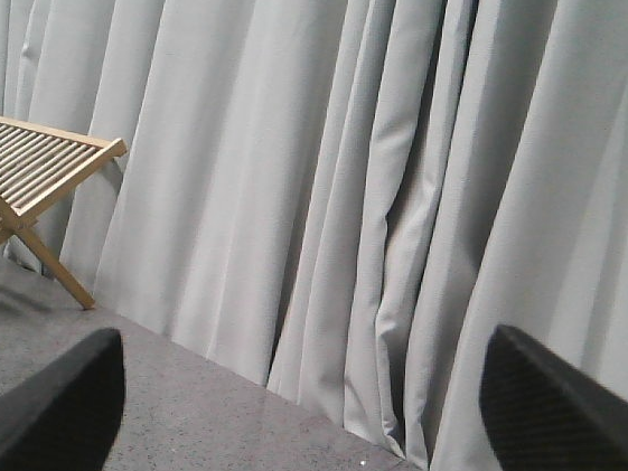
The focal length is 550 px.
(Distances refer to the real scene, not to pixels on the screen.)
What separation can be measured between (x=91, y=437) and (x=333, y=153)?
574 millimetres

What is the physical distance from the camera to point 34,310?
32.66 inches

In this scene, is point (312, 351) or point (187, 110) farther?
point (187, 110)

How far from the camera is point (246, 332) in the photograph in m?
0.740

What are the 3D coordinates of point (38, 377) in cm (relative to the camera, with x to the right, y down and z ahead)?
(-4.5, 2.3, 9.1)

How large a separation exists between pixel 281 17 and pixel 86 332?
50.9 cm

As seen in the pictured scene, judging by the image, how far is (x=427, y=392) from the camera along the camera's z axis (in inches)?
23.20

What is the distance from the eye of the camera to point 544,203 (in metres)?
0.540

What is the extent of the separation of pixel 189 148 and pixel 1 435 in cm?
77.3

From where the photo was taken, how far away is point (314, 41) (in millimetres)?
696

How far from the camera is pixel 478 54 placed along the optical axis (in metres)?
0.556

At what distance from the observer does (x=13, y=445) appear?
0.074 meters

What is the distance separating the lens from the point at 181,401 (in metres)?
0.636

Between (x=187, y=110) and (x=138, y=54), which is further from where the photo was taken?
(x=138, y=54)

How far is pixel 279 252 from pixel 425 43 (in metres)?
0.315

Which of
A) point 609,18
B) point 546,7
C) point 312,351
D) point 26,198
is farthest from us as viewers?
point 26,198

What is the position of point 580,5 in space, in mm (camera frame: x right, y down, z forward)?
(251, -217, 514)
